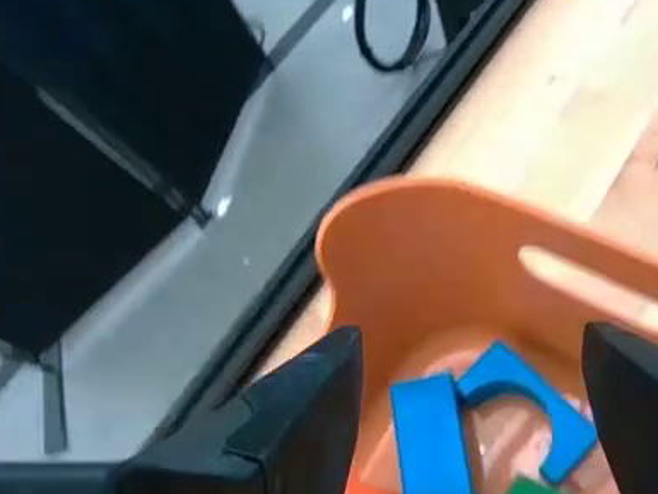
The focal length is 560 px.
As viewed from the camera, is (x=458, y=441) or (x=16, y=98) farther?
(x=16, y=98)

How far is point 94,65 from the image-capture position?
1224 mm

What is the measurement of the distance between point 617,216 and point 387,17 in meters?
1.373

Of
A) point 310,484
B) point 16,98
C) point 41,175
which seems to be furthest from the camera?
point 41,175

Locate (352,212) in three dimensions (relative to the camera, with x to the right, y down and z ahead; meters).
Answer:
(0.009, -0.012, 0.203)

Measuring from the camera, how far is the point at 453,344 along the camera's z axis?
270 mm

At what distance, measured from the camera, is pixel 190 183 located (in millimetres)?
1494

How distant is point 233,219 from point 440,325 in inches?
49.28

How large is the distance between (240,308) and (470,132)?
106.3cm

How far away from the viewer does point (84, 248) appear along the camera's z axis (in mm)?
1387

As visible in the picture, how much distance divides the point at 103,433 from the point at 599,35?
1.323 m

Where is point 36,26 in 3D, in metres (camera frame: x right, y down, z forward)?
(-0.525, -0.402, 1.115)

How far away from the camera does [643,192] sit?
27.9 cm

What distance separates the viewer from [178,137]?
1.446 meters

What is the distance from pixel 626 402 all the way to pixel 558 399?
0.157m

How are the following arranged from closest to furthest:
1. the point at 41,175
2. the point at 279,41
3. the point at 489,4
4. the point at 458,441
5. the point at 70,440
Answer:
the point at 458,441 < the point at 489,4 < the point at 41,175 < the point at 70,440 < the point at 279,41

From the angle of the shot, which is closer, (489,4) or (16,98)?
(489,4)

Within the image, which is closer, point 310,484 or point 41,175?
point 310,484

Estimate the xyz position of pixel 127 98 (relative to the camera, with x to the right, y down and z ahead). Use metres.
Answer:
(-0.432, -0.324, 1.301)

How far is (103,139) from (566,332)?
3.993 ft

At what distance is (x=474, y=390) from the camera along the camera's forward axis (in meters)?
0.240

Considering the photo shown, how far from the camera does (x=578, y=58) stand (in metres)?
0.332

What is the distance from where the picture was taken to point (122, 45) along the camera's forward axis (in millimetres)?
1274
